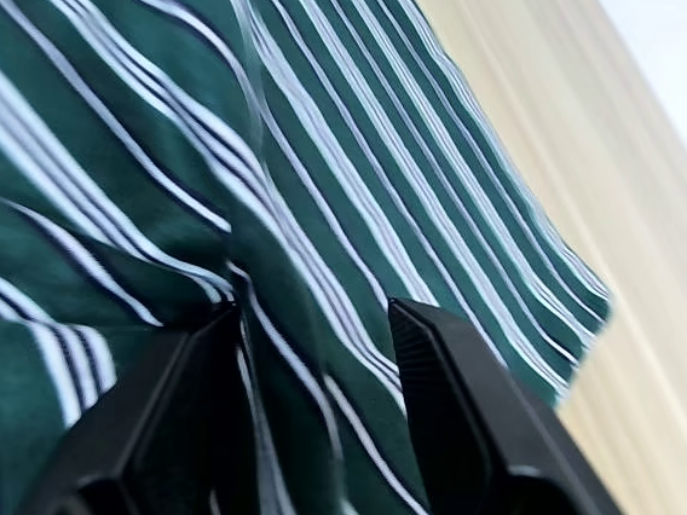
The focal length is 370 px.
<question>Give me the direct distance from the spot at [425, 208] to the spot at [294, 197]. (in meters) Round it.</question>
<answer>0.07 meters</answer>
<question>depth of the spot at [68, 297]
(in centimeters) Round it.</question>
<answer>8 centimeters</answer>
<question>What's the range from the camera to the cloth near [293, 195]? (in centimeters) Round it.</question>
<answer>12 centimeters</answer>
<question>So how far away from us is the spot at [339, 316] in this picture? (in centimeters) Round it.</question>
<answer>11 centimeters</answer>
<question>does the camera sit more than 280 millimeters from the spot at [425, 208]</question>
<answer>No</answer>
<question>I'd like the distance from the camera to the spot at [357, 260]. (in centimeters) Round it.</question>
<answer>13 centimeters</answer>
